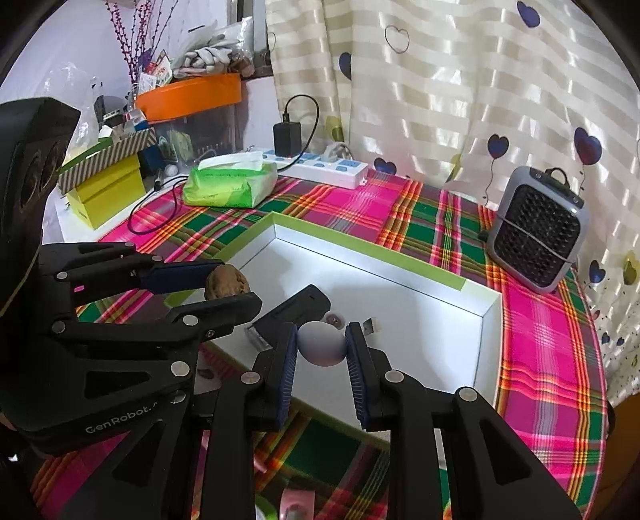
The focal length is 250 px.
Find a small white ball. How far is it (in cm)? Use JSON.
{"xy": [321, 349], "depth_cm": 10.9}
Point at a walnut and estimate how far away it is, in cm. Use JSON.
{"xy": [227, 285], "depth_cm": 13.2}
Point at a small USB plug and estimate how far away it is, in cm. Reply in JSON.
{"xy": [370, 325], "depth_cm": 17.4}
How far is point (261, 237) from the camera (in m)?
0.252
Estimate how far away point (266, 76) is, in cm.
43.3
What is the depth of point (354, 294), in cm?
21.7
